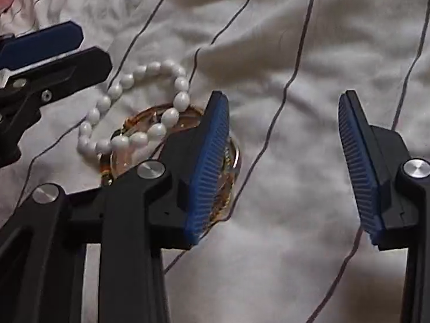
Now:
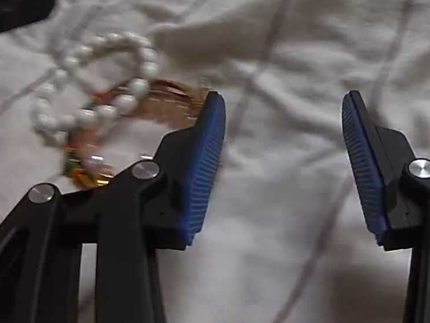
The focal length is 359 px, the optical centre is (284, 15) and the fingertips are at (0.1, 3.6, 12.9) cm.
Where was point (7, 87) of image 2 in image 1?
[61, 121]
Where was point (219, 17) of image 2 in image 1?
[249, 33]
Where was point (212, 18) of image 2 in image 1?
[242, 35]
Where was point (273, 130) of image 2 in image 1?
[307, 135]
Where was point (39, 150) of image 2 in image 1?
[89, 174]
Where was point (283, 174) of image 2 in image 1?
[318, 177]
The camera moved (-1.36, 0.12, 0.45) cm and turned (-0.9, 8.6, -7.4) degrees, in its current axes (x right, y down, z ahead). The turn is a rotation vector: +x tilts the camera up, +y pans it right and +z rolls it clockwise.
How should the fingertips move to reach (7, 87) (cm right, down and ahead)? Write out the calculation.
In image 1: (61, 121)
Lens distortion: too large to triangulate
Depth by eye ≈ 14.6 cm
Right of the camera ≈ -14.7 cm
Down from the camera ≈ 3.8 cm
Offset = (right, down, depth) - fingertips = (-14.7, 3.8, 14.6) - (0.1, 3.6, 12.9) = (-14.8, 0.2, 1.7) cm
Is that point where the fingertips would close? no
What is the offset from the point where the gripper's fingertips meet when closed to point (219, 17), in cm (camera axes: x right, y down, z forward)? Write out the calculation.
In image 1: (249, 33)
Lens distortion: small
Corrected for the turn = (249, 33) rotated by (0.9, -8.6, 7.4) degrees = (192, 19)
Disparity in x = 192 - 219 = -27 px
Pixels from centre = 192 - 284 = -92 px
Depth = (focal length * move right - pixels from centre * move ahead) / disparity = (359 * (-1.36) - (-92) * 0.45) / (-27) = (-488.24 - (-41.4)) / (-27) = -446.84 / (-27) = 16.5 cm
Right of the camera = (x - centre x) * depth / focal length = (219 - 284) * 16.5 / 359 = -3.0 cm
Down from the camera = (y - centre y) * depth / focal length = (17 - 15) * 16.5 / 359 = 0.1 cm
Offset = (right, down, depth) - fingertips = (-3.0, 0.1, 16.5) - (0.1, 3.6, 12.9) = (-3.1, -3.5, 3.6) cm
Is that point where the fingertips would close? no
